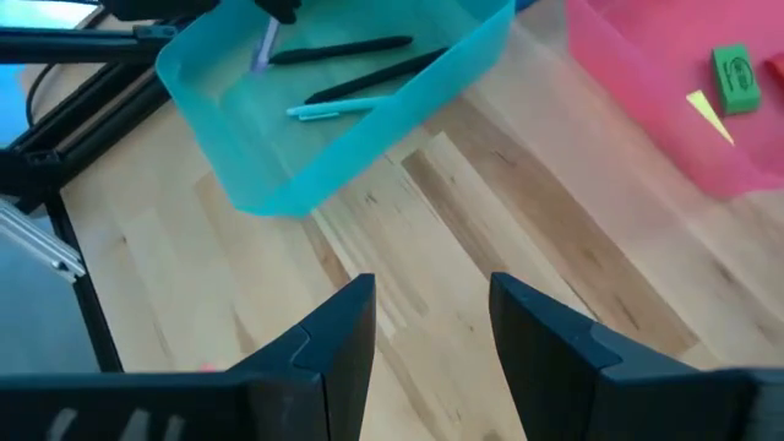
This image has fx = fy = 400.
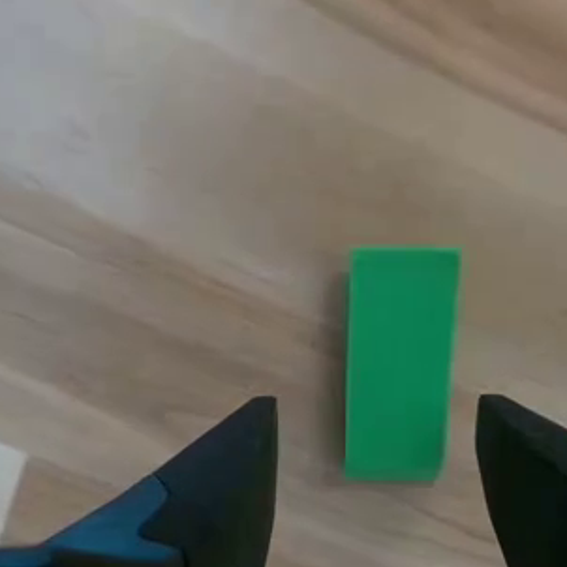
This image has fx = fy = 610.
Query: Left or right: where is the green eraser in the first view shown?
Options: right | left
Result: right
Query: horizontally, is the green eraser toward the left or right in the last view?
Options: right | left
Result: right
